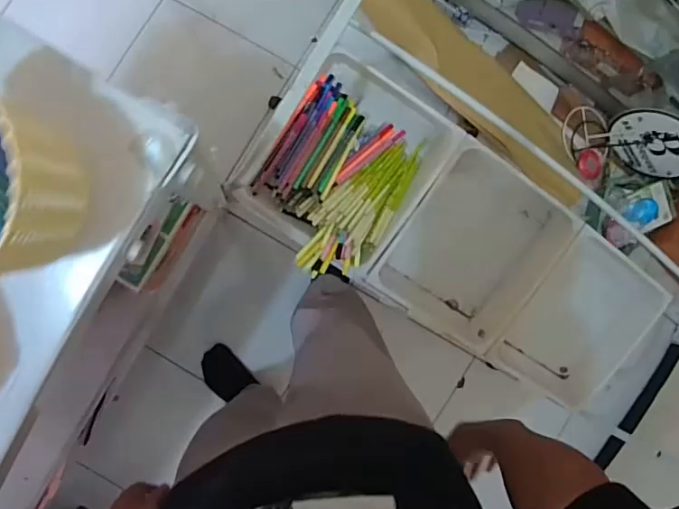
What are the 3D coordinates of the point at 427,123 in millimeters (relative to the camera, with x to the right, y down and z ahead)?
(158, -227, 958)

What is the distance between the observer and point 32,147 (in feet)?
0.82

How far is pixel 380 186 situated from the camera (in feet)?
3.07

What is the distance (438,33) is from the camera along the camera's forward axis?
122.5 centimetres

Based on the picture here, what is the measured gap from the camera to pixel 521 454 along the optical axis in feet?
1.88

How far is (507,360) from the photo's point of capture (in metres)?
1.00

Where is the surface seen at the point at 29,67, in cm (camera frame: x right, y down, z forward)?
(-16.4, -9.7, 25.1)

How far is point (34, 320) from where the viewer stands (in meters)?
0.26

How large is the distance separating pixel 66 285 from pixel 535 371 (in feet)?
3.19

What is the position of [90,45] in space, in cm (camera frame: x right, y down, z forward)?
(-63.6, -53.3, 125.8)

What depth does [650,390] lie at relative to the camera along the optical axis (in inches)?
57.20

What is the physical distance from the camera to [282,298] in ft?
4.65

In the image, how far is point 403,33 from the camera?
4.146 feet

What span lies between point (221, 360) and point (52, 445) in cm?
62.3
